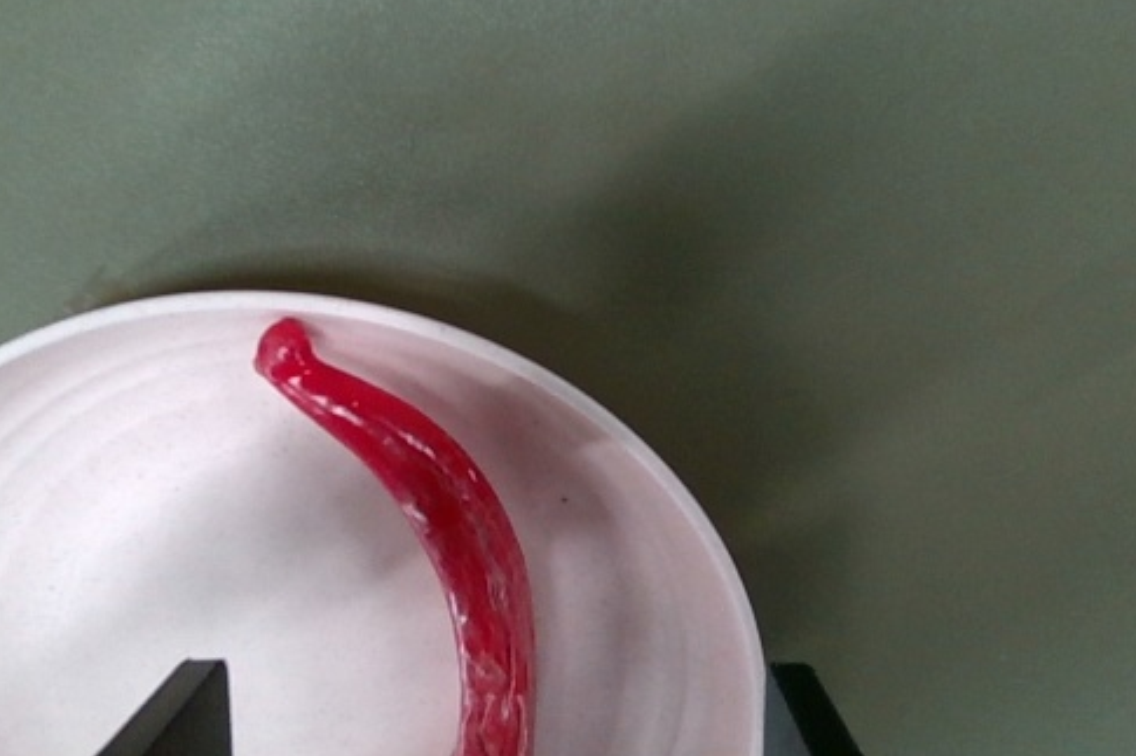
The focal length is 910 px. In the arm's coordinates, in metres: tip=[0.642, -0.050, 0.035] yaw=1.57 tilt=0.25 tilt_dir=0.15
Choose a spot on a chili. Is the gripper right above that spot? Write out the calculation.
Chili: pixel (488, 593)
Where the gripper would land: (502, 613)
Offset right in the image ≈ -0.003 m
Offset up in the image ≈ 0.005 m
Image right, in the arm's axes = (cos(yaw), sin(yaw)) = (cos(1.57), sin(1.57)) = (0.001, 1.000)
Image up, in the arm's axes = (-sin(yaw), cos(yaw)) = (-1.000, 0.001)
Move = offset right × image right + offset up × image up = -0.003 × (0.001, 1.000) + 0.005 × (-1.000, 0.001) = (-0.005, -0.003) m
Target = tip + move = (0.642, -0.050) + (-0.005, -0.003) = (0.637, -0.053) m
Length of the move = √((-0.005)² + (-0.003)²) = 0.006 m
Lined up (within 0.02 m)? 0.006 < 0.02, so yes
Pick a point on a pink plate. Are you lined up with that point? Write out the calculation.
Pink plate: pixel (15, 518)
Where the gripper would land: (502, 613)
Offset right in the image ≈ -0.101 m
Offset up in the image ≈ 0.018 m
Image right, in the arm's axes = (cos(yaw), sin(yaw)) = (cos(1.57), sin(1.57)) = (0.001, 1.000)
Image up, in the arm's axes = (-sin(yaw), cos(yaw)) = (-1.000, 0.001)
Move = offset right × image right + offset up × image up = -0.101 × (0.001, 1.000) + 0.018 × (-1.000, 0.001) = (-0.018, -0.101) m
Target = tip + move = (0.642, -0.050) + (-0.018, -0.101) = (0.624, -0.151) m
Length of the move = √((-0.018)² + (-0.101)²) = 0.103 m
Lined up (within 0.02 m)? 0.103 ≥ 0.02, so no
